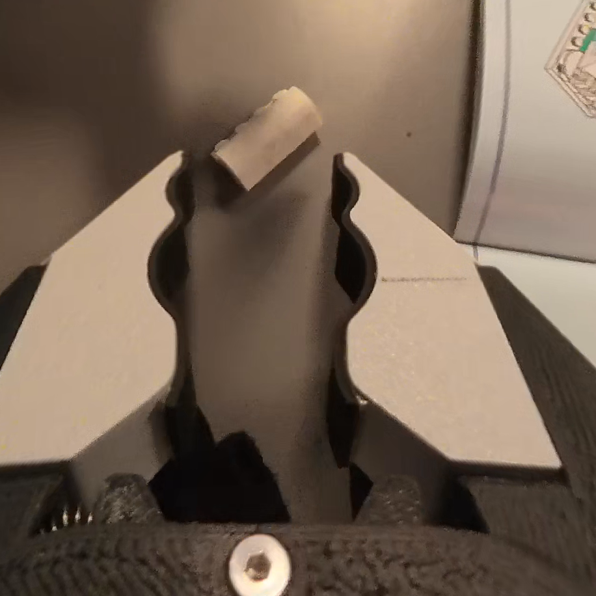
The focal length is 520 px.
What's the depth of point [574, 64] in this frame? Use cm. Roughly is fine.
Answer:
approximately 14 cm
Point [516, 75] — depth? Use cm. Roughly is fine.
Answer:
approximately 14 cm
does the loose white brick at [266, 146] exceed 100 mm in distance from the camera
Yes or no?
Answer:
yes
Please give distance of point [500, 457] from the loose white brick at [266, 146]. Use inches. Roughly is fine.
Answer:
approximately 4 in
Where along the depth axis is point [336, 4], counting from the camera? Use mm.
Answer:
approximately 165 mm
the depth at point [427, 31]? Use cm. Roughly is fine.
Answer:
approximately 16 cm
